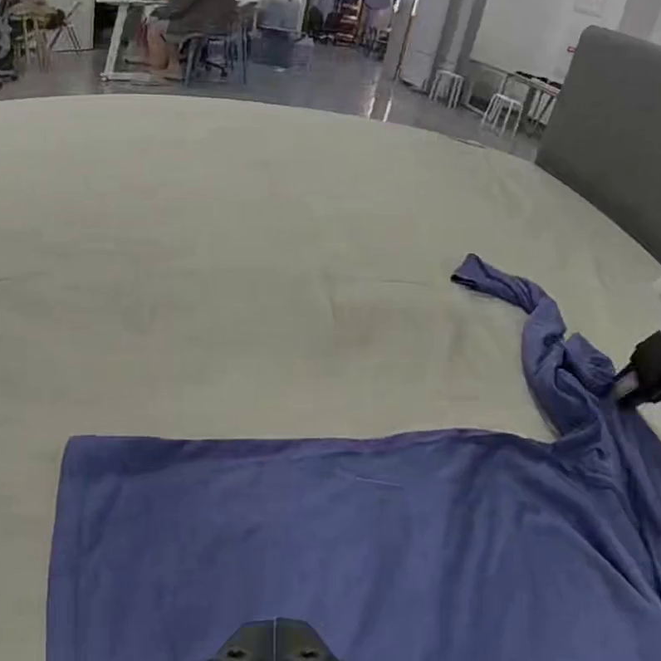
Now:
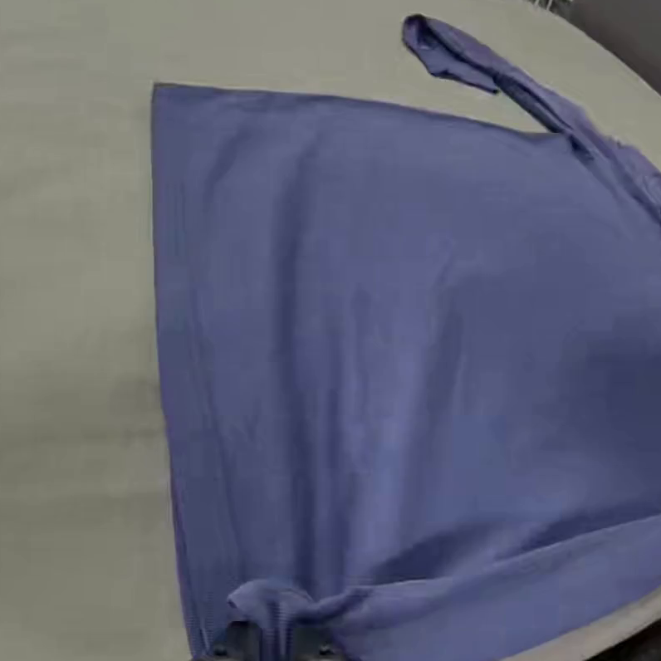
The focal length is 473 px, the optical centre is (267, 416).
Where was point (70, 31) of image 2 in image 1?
out of view
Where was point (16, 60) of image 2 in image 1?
out of view
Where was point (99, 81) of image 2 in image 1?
[5, 378]
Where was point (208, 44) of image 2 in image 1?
[132, 306]
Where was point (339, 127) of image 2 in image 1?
[262, 463]
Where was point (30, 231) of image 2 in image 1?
out of view
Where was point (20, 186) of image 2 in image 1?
out of view
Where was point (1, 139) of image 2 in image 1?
out of view
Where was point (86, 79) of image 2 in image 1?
out of view
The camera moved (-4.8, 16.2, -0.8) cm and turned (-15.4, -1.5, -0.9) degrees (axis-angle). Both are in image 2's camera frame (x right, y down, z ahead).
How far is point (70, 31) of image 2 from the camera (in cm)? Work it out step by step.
In image 1: out of view, so can't triangulate
Estimated depth ≈ 36.8 cm
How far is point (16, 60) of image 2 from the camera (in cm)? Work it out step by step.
In image 1: out of view, so can't triangulate
Estimated depth ≈ 33.1 cm
